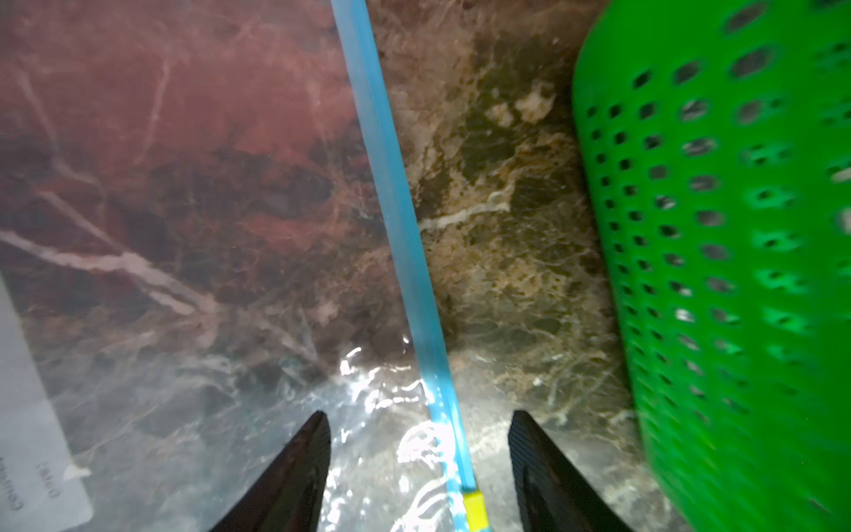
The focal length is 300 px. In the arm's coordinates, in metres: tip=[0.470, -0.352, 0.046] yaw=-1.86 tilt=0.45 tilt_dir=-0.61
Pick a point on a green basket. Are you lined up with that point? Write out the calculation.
Green basket: pixel (713, 87)
Spot straight below the gripper: (409, 391)
Error right in the picture ≈ 0.055 m
Error up in the picture ≈ 0.083 m
Picture right, in the arm's axes = (cos(yaw), sin(yaw)) = (cos(-1.86), sin(-1.86)) = (-0.285, -0.958)
Picture up, in the arm's axes = (-sin(yaw), cos(yaw)) = (0.958, -0.285)
Move = error right × picture right + error up × picture up = 0.055 × (-0.285, -0.958) + 0.083 × (0.958, -0.285) = (0.064, -0.076) m
New position = tip + move = (0.470, -0.352) + (0.064, -0.076) = (0.534, -0.428) m
Distance to move = √(0.064² + (-0.076)²) = 0.099 m
Lined up (within 0.02 m)? 0.099 ≥ 0.02, so no
